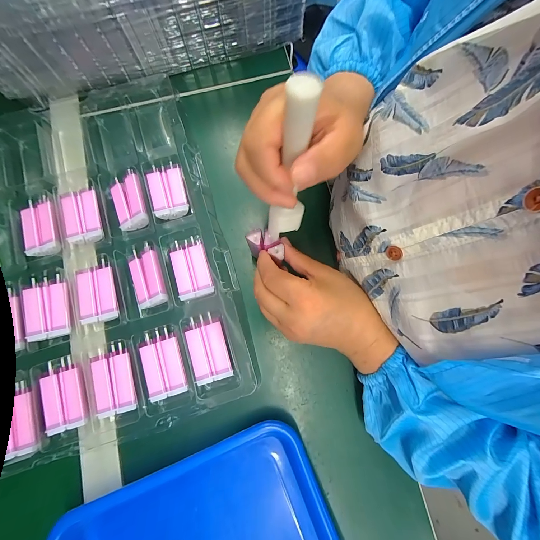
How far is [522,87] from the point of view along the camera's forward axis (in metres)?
0.131

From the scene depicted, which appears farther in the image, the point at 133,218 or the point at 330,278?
the point at 133,218

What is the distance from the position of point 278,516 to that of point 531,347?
0.280 meters

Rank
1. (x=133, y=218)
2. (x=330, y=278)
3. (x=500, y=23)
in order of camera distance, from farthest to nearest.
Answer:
(x=133, y=218) → (x=330, y=278) → (x=500, y=23)

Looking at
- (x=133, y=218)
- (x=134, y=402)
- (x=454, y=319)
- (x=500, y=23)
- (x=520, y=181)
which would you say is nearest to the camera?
(x=500, y=23)

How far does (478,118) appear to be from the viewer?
14.6 cm

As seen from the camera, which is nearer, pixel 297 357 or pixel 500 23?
pixel 500 23

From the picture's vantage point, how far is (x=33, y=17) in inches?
10.54

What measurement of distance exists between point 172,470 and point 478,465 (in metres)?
0.262

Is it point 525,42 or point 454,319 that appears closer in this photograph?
point 525,42

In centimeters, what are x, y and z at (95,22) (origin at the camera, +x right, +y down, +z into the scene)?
(-19.3, -27.3, 28.8)

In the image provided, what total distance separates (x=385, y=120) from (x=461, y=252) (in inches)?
4.08

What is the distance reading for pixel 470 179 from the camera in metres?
0.164

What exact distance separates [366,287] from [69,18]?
418 mm

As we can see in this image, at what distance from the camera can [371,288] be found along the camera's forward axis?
23.7 centimetres

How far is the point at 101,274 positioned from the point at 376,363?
1.005ft

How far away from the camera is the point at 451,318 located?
180 mm

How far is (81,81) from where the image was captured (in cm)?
34.7

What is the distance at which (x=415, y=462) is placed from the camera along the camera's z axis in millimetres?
232

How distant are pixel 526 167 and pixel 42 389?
43.9 cm

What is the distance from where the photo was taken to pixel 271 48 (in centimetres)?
37.2

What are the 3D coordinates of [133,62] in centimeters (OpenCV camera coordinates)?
(-17.8, -27.1, 34.1)

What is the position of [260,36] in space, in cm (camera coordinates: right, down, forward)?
(-1.2, -31.6, 35.4)
